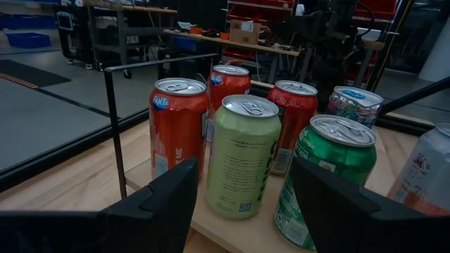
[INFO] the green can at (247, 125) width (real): 6.0 centimetres
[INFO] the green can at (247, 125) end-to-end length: 13.0 centimetres
